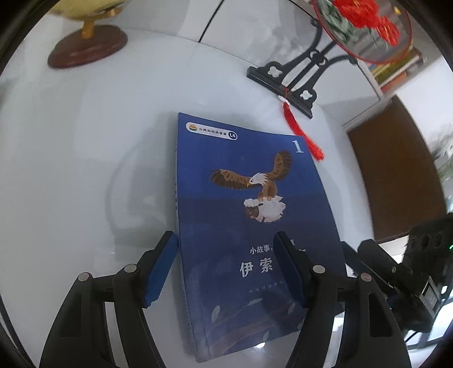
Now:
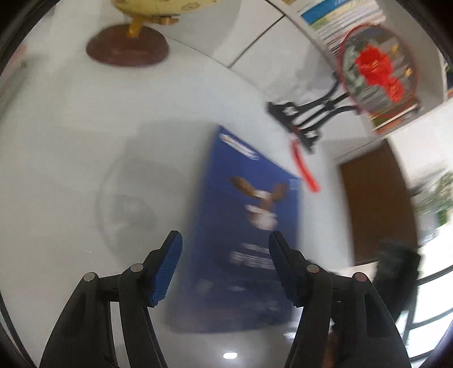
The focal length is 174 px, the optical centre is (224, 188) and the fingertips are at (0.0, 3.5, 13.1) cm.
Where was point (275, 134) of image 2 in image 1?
[263, 101]
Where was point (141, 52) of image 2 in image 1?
[97, 47]
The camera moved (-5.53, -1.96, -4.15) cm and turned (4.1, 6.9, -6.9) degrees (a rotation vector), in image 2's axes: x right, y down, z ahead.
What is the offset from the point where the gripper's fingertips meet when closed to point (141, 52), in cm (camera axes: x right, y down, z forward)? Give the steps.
Same point in image 1: (97, 47)
Lens distortion: too large to triangulate
Depth: about 16.1 cm
Right of the camera: about -11.2 cm
Down from the camera: about -18.4 cm
From the fingertips = (right, down, depth) - fingertips = (-11.2, -18.4, 16.1) - (0.0, 3.5, 13.1) = (-11.2, -21.9, 3.0) cm
If I closed now, would that point be between the fingertips? no
